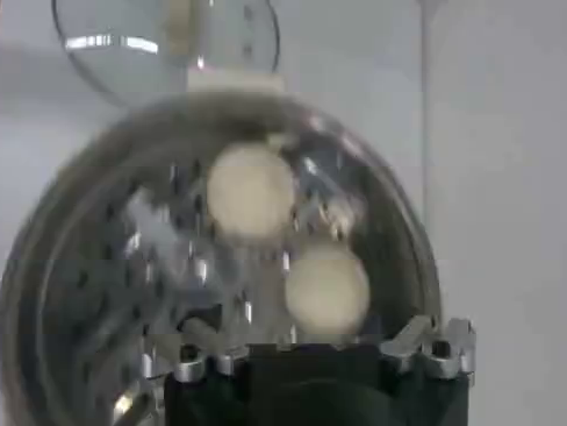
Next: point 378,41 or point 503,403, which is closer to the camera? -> point 503,403
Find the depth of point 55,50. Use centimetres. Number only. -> 45.6
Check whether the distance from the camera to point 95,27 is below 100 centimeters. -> yes
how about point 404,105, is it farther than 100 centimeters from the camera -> no
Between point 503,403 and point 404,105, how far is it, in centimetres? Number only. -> 42.9
